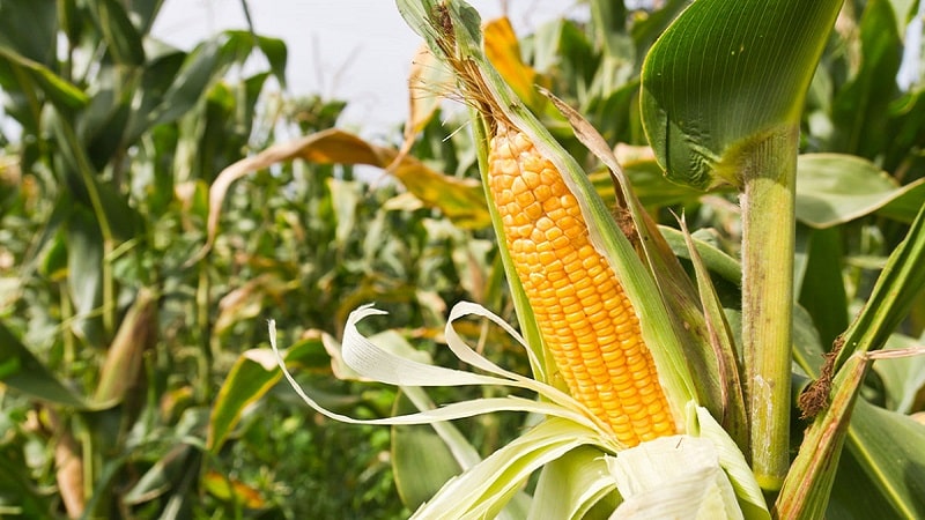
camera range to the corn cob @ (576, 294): 55.6 centimetres.
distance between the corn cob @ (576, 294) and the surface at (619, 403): 5.6 centimetres.
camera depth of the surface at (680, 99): 53.9 centimetres.
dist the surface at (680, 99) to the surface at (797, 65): 5.1 centimetres.
